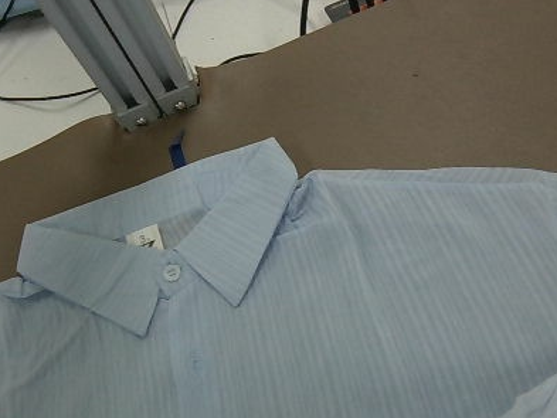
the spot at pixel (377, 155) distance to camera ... 45.4 cm
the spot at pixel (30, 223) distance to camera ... 49.6 cm
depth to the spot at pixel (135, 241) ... 46.7 cm
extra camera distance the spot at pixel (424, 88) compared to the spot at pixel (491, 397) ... 11.2 cm
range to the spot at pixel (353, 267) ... 41.5 cm
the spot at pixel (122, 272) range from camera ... 45.5 cm
